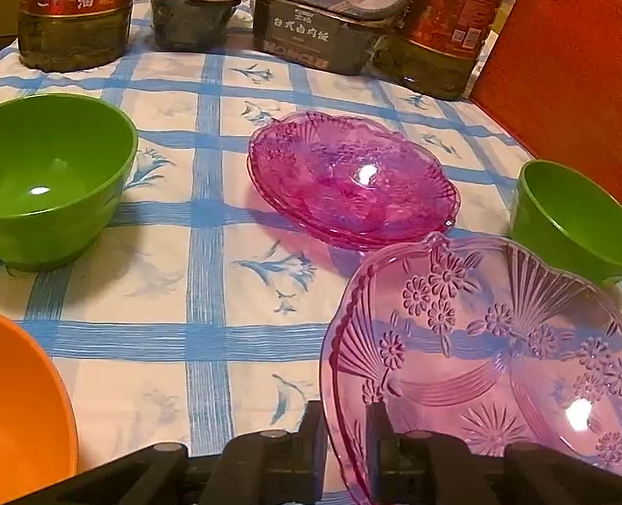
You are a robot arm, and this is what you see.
In this image, the depth of the point at <190, 191> is roughly 39.7 cm.
In this image, the depth of the point at <110, 189> is roughly 28.1 cm.
In this image, the depth of the point at <194, 13> is roughly 56.2 cm.
In this image, the depth of the point at <90, 363> is roughly 26.8 cm.
In this image, the depth of the point at <391, 78> is roughly 69.1 cm.
